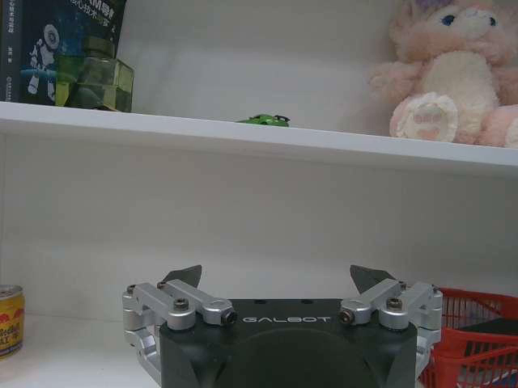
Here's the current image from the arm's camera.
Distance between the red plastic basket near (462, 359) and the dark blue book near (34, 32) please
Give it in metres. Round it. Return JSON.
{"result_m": 0.69}
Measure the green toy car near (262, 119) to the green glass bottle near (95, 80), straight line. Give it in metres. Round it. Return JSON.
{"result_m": 0.24}
